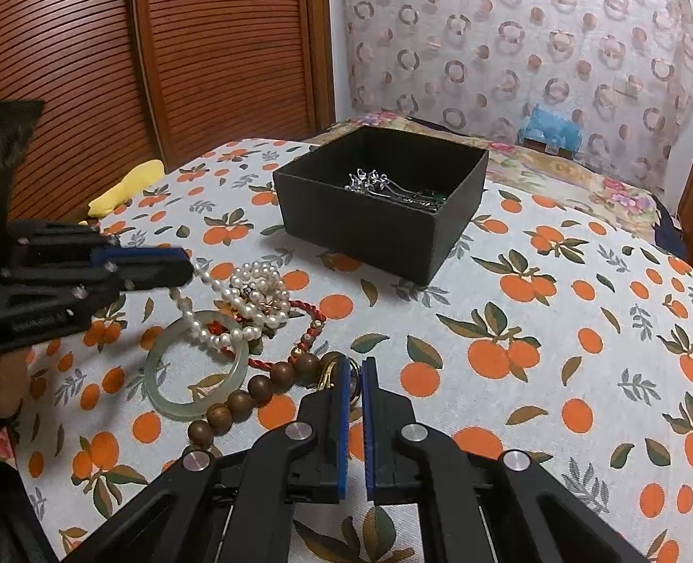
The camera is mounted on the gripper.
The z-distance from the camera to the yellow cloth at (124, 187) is 55.9 cm.
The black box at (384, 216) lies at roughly 19.3 cm from the camera.
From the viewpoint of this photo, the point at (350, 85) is 205.5 cm away.
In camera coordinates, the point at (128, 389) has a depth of 16.6 cm.
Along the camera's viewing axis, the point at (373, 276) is 22.3 cm out.
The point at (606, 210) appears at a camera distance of 82.8 cm.
